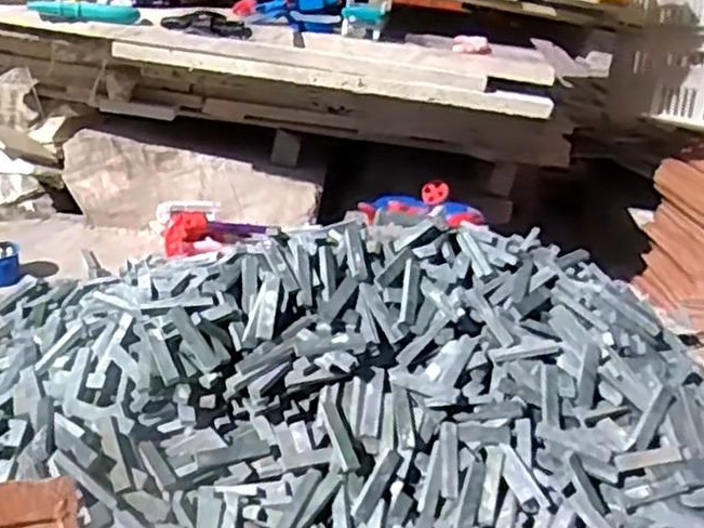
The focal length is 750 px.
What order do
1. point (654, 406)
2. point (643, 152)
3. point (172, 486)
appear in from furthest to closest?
point (643, 152), point (654, 406), point (172, 486)

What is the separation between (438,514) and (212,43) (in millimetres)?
653

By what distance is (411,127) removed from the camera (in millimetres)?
1219

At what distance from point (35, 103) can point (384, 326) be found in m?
0.841

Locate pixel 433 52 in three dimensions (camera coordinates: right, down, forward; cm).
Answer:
(10.6, -28.1, 99.2)

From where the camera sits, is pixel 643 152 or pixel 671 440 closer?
pixel 671 440

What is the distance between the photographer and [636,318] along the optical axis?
0.771 meters

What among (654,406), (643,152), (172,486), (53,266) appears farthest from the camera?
(643,152)

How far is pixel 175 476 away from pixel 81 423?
0.093m

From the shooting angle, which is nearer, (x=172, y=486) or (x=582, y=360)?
(x=172, y=486)

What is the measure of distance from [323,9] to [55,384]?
2.135 ft

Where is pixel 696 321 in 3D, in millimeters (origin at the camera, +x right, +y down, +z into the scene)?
(546, 89, 1263)

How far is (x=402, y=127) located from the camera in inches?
48.18

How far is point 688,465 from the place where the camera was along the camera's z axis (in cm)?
70.2

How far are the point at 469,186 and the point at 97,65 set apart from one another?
671mm

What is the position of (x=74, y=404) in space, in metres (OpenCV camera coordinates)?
(-0.245, 0.122, 0.656)

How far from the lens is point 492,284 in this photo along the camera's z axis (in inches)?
30.10

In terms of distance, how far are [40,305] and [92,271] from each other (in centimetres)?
16.1

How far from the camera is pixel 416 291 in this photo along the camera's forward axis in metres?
0.723

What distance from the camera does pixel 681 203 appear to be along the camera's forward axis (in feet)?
4.300

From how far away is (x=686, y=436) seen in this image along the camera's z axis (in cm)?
72.1

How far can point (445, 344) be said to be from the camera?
0.719 meters

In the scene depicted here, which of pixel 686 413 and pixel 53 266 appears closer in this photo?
pixel 686 413
